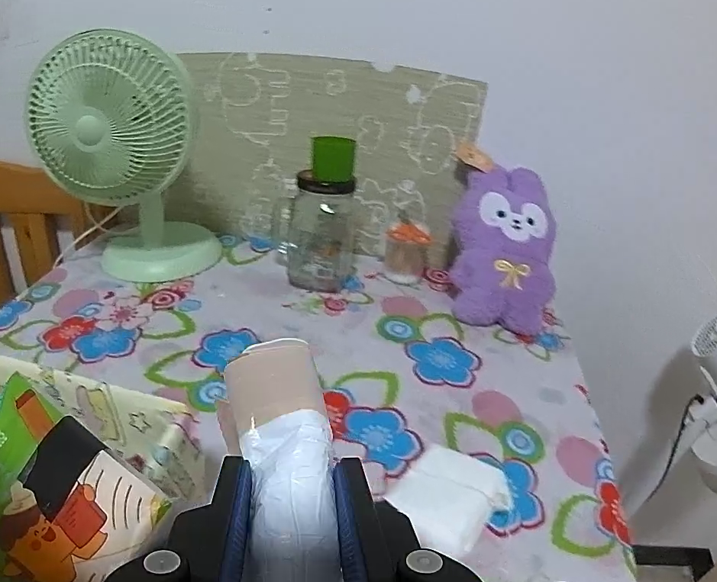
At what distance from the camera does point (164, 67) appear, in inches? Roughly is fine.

16

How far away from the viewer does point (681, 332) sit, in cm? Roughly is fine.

69

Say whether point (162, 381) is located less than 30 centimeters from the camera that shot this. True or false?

False.

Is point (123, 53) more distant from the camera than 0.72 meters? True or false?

False.

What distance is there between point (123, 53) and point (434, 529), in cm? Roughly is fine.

51

